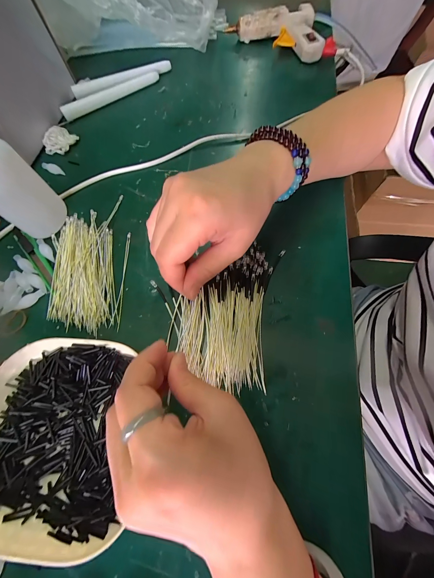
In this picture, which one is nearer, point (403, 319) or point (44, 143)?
point (403, 319)

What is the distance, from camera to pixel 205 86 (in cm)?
34.2

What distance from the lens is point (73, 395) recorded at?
193mm

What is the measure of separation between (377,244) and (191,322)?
384mm

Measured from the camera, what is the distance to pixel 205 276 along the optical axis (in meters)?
0.16

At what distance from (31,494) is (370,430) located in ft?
1.20

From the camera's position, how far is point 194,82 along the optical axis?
34.6 centimetres

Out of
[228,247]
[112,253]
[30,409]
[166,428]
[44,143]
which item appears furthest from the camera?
[44,143]

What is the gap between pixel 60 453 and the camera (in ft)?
0.60

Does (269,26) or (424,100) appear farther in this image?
(269,26)

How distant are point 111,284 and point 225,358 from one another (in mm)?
139

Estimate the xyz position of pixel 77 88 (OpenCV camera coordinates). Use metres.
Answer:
(-0.205, -0.295, 0.333)

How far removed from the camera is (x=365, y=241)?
0.41 metres

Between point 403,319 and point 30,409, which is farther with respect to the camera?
point 403,319

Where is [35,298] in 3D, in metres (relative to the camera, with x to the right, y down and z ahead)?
(-0.184, 0.009, 0.231)

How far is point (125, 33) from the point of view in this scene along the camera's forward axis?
0.36 m

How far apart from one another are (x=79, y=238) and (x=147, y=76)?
0.950 feet

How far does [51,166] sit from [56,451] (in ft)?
1.04

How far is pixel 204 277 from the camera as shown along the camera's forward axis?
0.16 m

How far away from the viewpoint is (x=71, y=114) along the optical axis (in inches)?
12.68

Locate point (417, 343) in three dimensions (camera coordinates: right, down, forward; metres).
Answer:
(0.209, 0.057, 0.237)

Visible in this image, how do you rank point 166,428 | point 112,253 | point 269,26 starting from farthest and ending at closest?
point 269,26, point 112,253, point 166,428

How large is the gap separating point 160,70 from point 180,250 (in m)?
0.38
